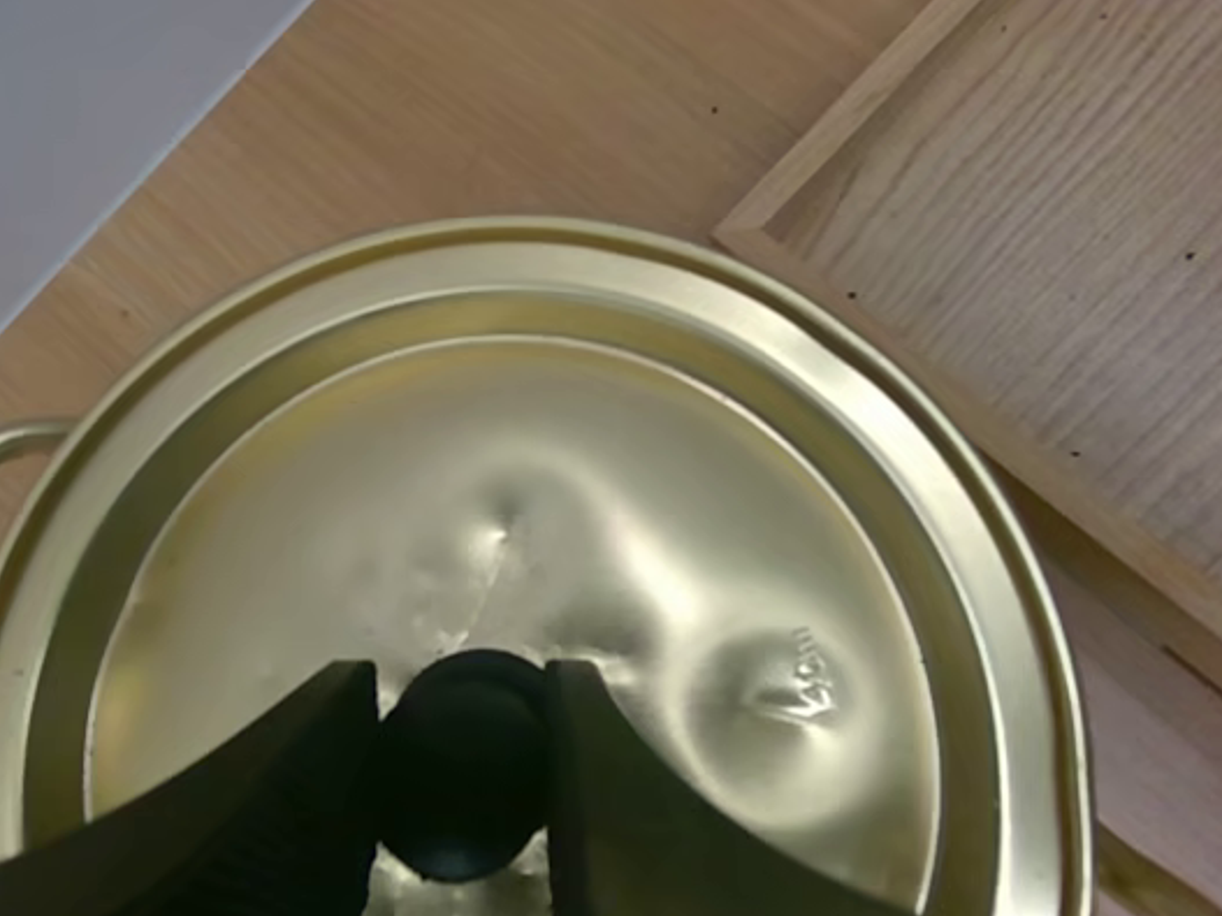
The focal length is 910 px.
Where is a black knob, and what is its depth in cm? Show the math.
Position in the image: (460, 775)
Edge pixels: (463, 652), (463, 882)
Span in pixels = 882 − 652 = 230 px
Physical span ≈ 2.9 cm
Depth = focal length × physical span ÷ span in pixels = 910 × 2.9 ÷ 230 = 11.5 cm
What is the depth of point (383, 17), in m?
0.261
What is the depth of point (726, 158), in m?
0.233
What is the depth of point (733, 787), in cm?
13.6
